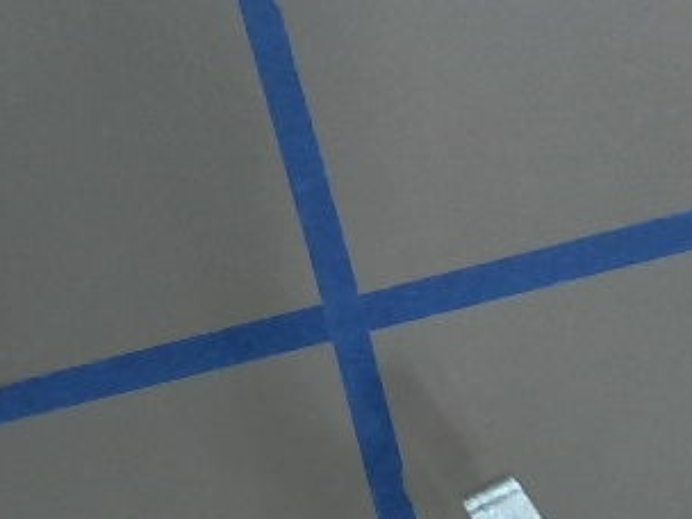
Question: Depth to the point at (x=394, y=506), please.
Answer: It's roughly 27.4 centimetres from the lens.

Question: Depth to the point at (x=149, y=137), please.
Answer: It's roughly 27.7 centimetres from the lens.

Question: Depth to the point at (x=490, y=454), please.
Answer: It's roughly 27.2 centimetres from the lens.

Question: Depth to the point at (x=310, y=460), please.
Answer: It's roughly 27.6 centimetres from the lens.

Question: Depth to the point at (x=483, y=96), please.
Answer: It's roughly 27.0 centimetres from the lens.

